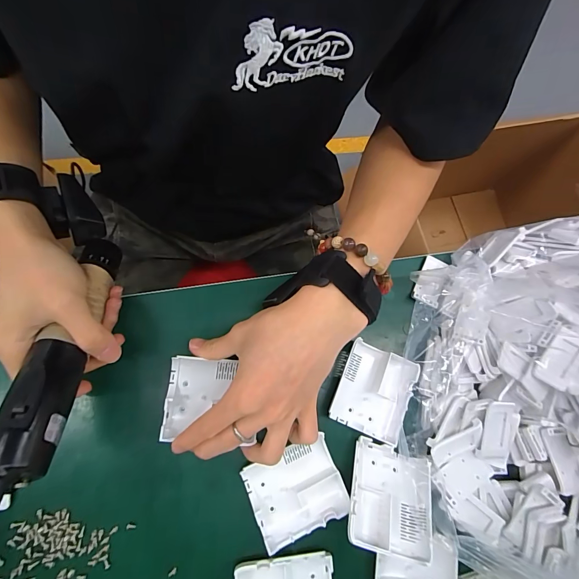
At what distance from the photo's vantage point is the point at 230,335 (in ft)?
0.88

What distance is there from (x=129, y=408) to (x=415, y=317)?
0.27 m

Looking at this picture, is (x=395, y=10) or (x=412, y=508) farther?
(x=412, y=508)

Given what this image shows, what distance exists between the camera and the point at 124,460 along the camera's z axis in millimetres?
287

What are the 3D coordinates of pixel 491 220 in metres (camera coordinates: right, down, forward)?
(0.791, -0.272, 1.345)

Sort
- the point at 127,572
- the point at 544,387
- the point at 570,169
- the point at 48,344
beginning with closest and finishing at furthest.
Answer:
the point at 48,344 → the point at 127,572 → the point at 544,387 → the point at 570,169

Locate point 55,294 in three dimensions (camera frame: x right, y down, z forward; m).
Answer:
(-0.164, 0.004, 0.229)

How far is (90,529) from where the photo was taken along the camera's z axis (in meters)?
0.27

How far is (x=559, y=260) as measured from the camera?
341 mm

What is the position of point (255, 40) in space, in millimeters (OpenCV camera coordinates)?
(-19, -137, 183)

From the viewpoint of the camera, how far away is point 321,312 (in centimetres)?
23.7

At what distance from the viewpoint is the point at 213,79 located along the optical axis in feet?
0.66

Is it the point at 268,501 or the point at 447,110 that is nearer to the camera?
the point at 447,110

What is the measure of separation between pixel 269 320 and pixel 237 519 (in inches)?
7.09

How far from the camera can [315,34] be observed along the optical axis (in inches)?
7.79

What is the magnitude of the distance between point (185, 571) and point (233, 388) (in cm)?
17.0

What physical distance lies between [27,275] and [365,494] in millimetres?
321

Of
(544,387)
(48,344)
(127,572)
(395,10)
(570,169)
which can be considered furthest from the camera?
(570,169)

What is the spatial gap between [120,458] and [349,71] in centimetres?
35.4

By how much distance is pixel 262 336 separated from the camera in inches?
9.42

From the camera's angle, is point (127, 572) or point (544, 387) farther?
point (544, 387)

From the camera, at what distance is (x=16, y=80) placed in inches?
11.07

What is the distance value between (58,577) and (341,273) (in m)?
0.32
